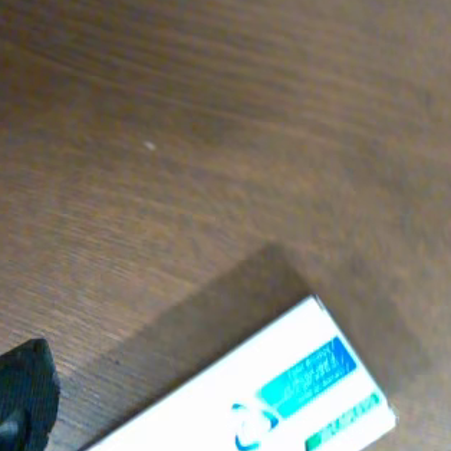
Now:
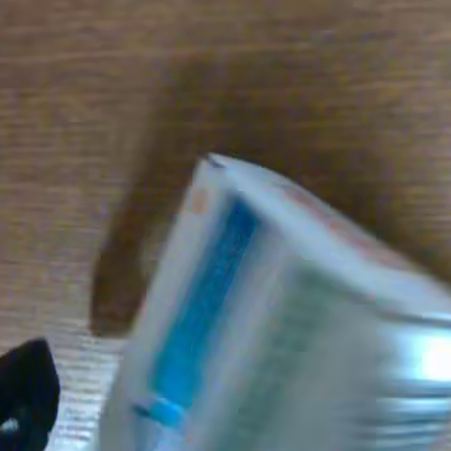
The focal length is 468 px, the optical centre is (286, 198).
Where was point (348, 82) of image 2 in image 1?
[347, 276]
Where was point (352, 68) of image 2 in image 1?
[351, 270]
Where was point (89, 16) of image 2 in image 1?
[232, 205]
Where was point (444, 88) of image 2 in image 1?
[392, 293]
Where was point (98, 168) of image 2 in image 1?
[208, 279]
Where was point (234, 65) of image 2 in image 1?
[295, 251]
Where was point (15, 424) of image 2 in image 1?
on the gripper
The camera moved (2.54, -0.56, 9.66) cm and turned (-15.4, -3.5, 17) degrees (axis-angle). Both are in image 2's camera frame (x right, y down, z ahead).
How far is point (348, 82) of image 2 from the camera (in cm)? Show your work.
Match in image 1: (347, 276)
Lens distortion: small
Without the rotation = (347, 276) rotated by (15.4, 3.5, -17) degrees = (378, 126)
Shift in y = 126 - 82 = 44 px
Pixels from centre = 126 - 198 = -72 px
Depth = (focal length * move down - pixels from centre * move ahead) / shift = (468 * (-0.56) - (-72) * 9.66) / 44 = (-262.08 - (-695.52)) / 44 = 433.44 / 44 = 9.9 cm
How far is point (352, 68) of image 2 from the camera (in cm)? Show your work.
Match in image 1: (351, 270)
Lens distortion: small
Without the rotation = (351, 270) rotated by (15.4, 3.5, -17) degrees = (380, 119)
Shift in y = 119 - 68 = 51 px
Pixels from centre = 119 - 198 = -79 px
Depth = (focal length * move down - pixels from centre * move ahead) / shift = (468 * (-0.56) - (-79) * 9.66) / 51 = (-262.08 - (-763.14)) / 51 = 501.06 / 51 = 9.8 cm
